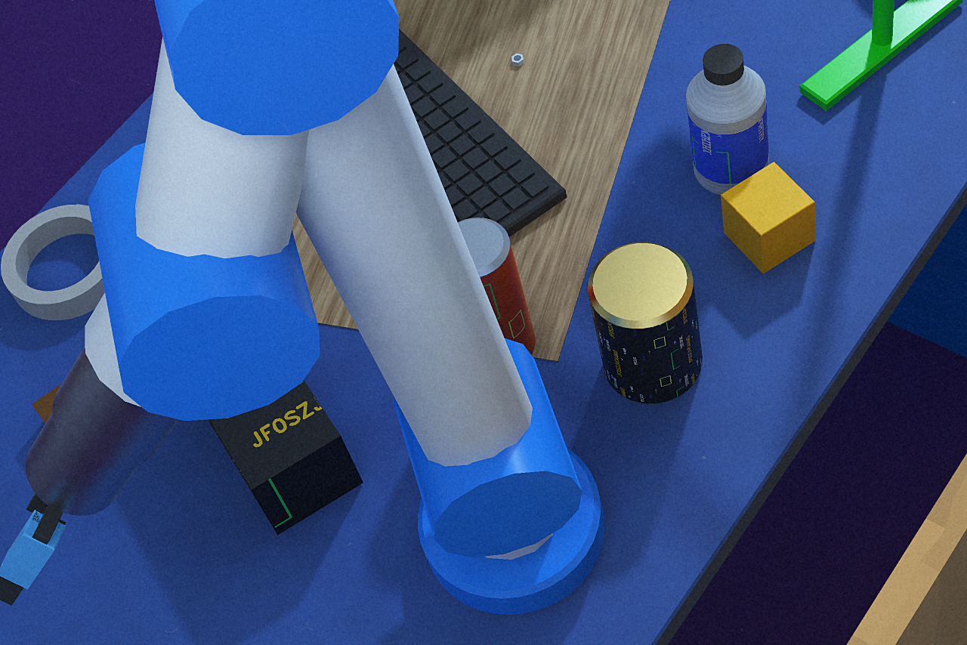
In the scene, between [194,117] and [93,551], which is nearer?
[194,117]

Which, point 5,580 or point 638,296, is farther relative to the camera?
point 638,296

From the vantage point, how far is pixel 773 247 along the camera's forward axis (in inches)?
50.71

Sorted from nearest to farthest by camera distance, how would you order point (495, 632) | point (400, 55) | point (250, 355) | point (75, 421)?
point (250, 355)
point (75, 421)
point (495, 632)
point (400, 55)

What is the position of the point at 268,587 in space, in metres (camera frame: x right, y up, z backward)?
(-0.155, -0.191, -1.231)

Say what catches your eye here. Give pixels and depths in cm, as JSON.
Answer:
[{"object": "can", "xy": [646, 322], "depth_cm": 117.1}]

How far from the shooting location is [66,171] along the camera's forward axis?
259.8cm

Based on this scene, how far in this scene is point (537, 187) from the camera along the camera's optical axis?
4.491 ft

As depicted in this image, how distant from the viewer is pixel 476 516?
42.43 inches

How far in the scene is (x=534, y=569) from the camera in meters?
1.164

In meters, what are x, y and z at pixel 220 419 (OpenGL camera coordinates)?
(-0.190, -0.070, -1.229)

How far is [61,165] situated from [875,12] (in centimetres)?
156.8

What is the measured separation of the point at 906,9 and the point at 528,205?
0.360m

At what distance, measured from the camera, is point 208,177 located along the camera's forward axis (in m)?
0.776

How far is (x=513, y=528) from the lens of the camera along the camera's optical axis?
1103 millimetres

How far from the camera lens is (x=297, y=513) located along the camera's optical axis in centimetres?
124.4

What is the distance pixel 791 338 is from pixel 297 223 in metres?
0.420

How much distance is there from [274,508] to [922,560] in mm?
520
